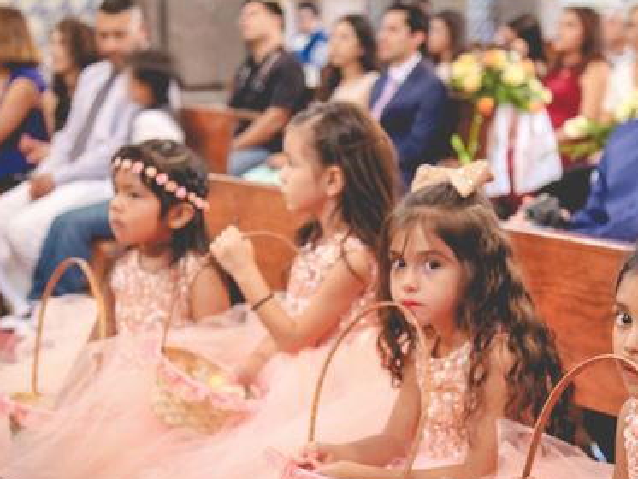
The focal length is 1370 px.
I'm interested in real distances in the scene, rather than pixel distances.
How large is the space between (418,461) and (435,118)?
3.95 m

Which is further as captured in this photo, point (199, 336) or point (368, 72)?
point (368, 72)

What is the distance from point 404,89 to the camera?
6.74 meters

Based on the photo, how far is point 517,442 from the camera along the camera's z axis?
9.10 feet

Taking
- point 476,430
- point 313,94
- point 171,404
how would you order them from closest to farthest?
1. point 476,430
2. point 171,404
3. point 313,94

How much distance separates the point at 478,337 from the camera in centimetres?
286

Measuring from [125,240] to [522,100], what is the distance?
3.42 metres

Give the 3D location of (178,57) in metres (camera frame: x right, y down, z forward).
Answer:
(-0.84, -1.09, 8.24)

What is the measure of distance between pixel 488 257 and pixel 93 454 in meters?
1.24

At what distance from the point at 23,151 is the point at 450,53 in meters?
3.93

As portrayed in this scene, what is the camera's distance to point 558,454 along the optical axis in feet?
9.19

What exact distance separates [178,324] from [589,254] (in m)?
1.18

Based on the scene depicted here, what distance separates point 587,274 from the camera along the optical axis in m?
3.76

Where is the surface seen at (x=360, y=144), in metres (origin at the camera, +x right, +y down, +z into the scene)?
(0.11, -0.25, 3.67)

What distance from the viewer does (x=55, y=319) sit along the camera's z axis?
4.63 meters

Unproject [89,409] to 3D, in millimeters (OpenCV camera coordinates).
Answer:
(-610, 454, 3655)

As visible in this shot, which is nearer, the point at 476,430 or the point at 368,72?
the point at 476,430

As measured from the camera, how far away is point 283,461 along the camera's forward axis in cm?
280

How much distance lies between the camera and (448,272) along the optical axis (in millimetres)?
2875

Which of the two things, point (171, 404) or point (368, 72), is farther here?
point (368, 72)

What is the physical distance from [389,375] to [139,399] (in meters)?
0.70

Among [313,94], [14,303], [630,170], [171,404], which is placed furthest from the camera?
[313,94]

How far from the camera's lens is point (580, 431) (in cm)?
345
